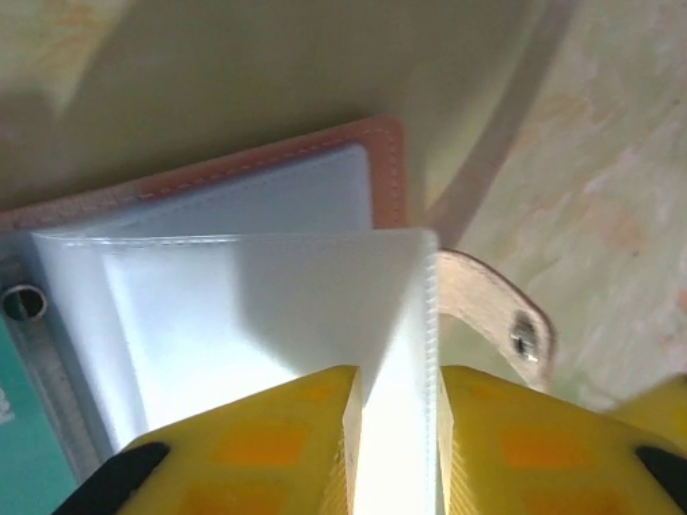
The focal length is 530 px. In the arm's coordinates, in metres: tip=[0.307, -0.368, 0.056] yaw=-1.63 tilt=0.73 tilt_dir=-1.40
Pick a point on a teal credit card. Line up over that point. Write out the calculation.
Teal credit card: at (11, 456)
Spot straight below the gripper: (336, 311)
Error right in the picture ≈ -0.058 m
Error up in the picture ≈ -0.009 m
Picture right, in the arm's axes = (cos(yaw), sin(yaw)) = (cos(-1.63), sin(-1.63)) = (-0.059, -0.998)
Picture up, in the arm's axes = (-sin(yaw), cos(yaw)) = (0.998, -0.059)
Move = error right · picture right + error up · picture up = -0.058 · (-0.059, -0.998) + (-0.009) · (0.998, -0.059) = (-0.006, 0.058) m
Target = tip + move = (0.307, -0.368) + (-0.006, 0.058) = (0.301, -0.310) m
Distance to move = √((-0.006)² + 0.058²) = 0.058 m
Lined up before moving (within 0.02 m)? 0.058 ≥ 0.02, so no
